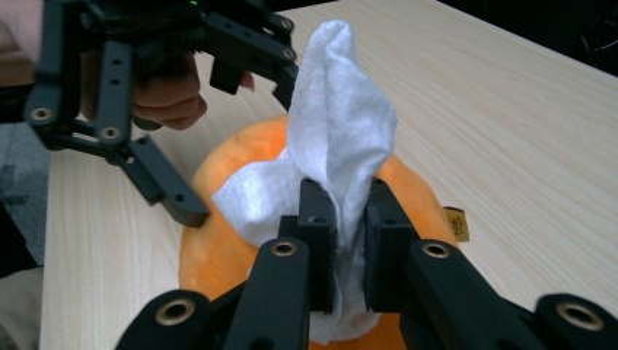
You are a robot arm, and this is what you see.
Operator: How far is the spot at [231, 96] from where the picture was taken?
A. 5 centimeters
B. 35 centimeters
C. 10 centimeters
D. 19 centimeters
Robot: B
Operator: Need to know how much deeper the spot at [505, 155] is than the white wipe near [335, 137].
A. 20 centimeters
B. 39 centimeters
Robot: A
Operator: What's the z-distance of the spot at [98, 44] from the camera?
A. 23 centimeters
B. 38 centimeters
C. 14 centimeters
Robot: C
